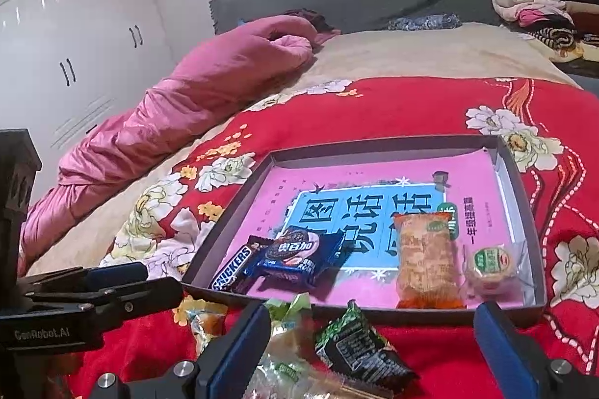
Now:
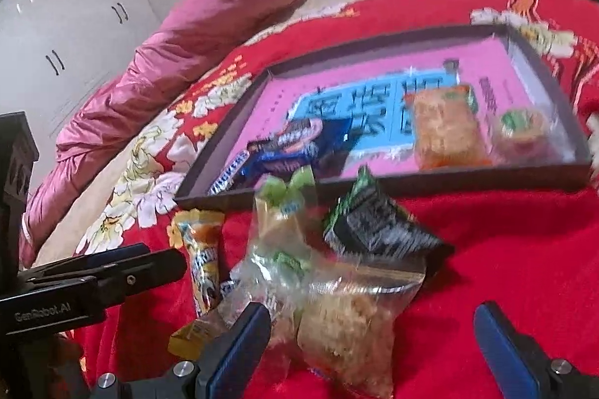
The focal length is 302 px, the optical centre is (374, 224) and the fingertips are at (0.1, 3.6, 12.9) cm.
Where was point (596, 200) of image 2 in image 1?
[548, 330]
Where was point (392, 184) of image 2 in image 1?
[374, 315]
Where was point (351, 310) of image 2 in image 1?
out of view
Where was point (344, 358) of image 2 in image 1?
out of view
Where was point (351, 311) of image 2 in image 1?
out of view
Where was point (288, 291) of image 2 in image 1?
[286, 393]
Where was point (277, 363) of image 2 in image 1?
out of view
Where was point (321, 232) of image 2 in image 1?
[313, 344]
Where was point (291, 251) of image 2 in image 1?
[289, 362]
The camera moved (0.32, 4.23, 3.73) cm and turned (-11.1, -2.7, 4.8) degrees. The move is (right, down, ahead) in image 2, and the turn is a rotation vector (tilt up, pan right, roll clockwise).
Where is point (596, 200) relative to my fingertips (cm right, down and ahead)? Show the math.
Match in image 1: (548, 330)
Lens distortion: too large to triangulate
Depth by eye ≈ 13.5 cm
Right of the camera ≈ 12.4 cm
Down from the camera ≈ -1.3 cm
Offset = (right, down, depth) - fingertips = (12.4, -1.3, 13.5) - (0.1, 3.6, 12.9) = (12.3, -4.9, 0.6) cm
Is that point where the fingertips would close? no
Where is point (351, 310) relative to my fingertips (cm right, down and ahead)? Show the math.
Match in image 1: out of view, so can't triangulate
Depth by eye ≈ 12.2 cm
Right of the camera = (x - centre x) * depth / focal length = (351 - 374) * 12.2 / 302 = -0.9 cm
Down from the camera = (y - centre y) * depth / focal length = (310 - 224) * 12.2 / 302 = 3.5 cm
Offset = (right, down, depth) - fingertips = (-0.9, 3.5, 12.2) - (0.1, 3.6, 12.9) = (-1.0, -0.1, -0.7) cm
Is that point where the fingertips would close? yes
